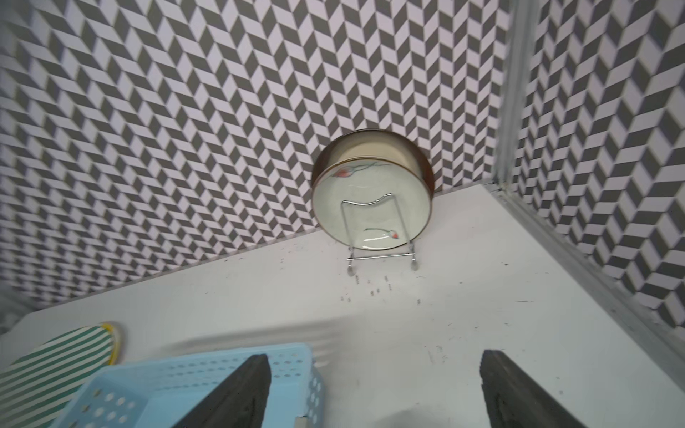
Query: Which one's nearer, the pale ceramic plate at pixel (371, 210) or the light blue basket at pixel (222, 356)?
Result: light blue basket
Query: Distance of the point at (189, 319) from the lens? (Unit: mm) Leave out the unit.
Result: 443
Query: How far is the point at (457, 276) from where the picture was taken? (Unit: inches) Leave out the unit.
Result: 15.0
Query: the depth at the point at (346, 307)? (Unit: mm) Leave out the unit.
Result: 384
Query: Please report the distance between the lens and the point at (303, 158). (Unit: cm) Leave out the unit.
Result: 47.6
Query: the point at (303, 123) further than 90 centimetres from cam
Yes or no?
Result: No
